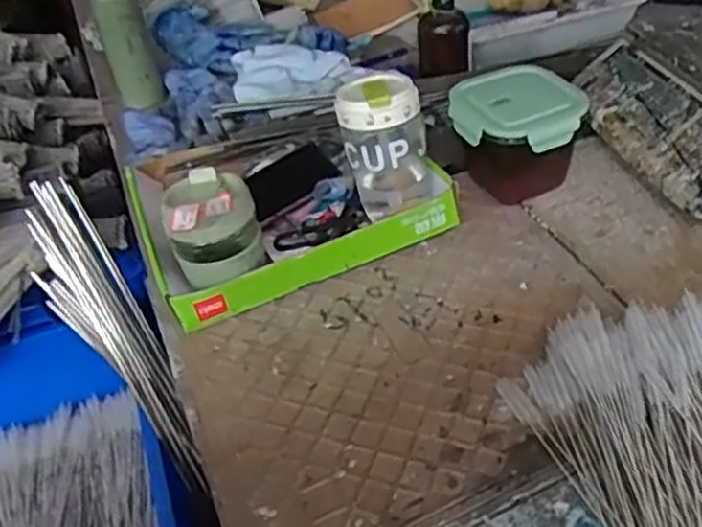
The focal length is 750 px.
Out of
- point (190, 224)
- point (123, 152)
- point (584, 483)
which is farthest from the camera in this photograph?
point (123, 152)

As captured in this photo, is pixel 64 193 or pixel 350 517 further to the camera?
pixel 64 193

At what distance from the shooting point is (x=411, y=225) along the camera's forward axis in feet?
2.437

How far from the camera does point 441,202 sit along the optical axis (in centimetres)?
74.7

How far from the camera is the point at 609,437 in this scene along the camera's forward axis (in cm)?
54.7

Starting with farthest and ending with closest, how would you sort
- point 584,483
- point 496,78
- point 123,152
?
1. point 123,152
2. point 496,78
3. point 584,483

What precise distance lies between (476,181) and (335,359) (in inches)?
12.11

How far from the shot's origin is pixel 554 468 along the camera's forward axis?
0.572 meters

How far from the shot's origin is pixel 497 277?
74.2 centimetres

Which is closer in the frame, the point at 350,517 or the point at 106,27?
the point at 350,517

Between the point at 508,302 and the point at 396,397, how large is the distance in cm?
15.1

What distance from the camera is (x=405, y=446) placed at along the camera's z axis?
608mm

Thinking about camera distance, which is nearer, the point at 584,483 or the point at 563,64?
the point at 584,483

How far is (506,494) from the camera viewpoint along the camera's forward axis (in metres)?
0.565

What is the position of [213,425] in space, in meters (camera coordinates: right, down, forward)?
(-0.113, 0.135, 0.655)

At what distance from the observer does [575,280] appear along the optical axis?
2.386ft

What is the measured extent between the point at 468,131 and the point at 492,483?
0.357 metres

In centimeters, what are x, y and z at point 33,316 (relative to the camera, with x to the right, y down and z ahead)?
(-44.0, 7.2, 112.1)

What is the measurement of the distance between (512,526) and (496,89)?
0.458 m

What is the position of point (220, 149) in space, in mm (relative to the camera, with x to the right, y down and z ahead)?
(-149, -133, 887)

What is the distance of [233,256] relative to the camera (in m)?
0.700

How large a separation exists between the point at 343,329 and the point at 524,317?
0.172 meters

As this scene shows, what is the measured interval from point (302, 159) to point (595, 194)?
1.088 ft
